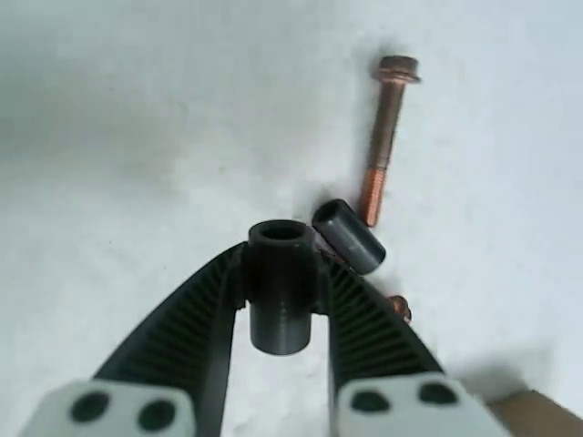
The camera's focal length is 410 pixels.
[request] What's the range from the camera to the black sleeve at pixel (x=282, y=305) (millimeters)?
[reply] 123 millimeters
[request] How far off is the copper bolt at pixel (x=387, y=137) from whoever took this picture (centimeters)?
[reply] 17.8 centimeters
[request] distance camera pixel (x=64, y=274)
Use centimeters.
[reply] 14.9 centimeters
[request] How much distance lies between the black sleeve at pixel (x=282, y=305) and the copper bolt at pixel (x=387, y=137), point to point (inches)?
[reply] 3.7 inches
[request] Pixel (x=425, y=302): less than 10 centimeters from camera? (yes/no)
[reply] no
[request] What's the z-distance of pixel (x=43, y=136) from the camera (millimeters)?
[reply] 142 millimeters
